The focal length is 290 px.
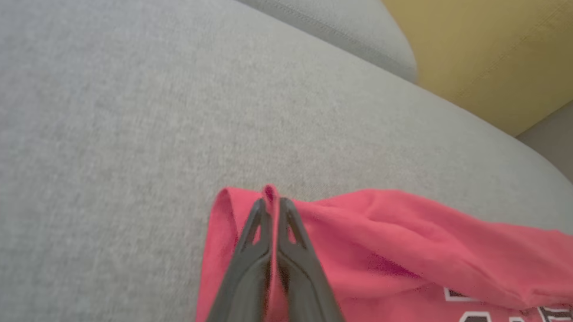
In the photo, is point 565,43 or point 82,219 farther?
point 565,43

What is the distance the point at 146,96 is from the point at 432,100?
0.346 metres

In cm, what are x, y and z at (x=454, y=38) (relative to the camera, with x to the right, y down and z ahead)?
(36.0, -26.2, 64.3)

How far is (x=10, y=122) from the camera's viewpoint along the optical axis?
0.108 meters

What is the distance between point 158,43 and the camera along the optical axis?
181mm

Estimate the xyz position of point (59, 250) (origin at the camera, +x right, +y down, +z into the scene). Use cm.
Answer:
(-7.7, 3.0, 9.1)

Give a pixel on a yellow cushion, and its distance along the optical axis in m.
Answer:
(509,33), 0.559 m

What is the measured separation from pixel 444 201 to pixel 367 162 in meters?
0.072

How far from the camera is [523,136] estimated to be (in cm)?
76.6

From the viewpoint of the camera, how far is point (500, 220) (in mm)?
247

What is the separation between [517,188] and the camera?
1.044ft

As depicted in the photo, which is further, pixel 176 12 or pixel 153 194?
pixel 176 12

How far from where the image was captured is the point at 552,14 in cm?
51.6

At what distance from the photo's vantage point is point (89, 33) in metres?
0.159

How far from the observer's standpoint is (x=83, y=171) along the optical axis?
0.110 meters

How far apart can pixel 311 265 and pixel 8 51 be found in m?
0.167

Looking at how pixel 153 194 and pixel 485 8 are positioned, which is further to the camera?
pixel 485 8

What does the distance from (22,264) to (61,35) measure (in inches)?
4.89
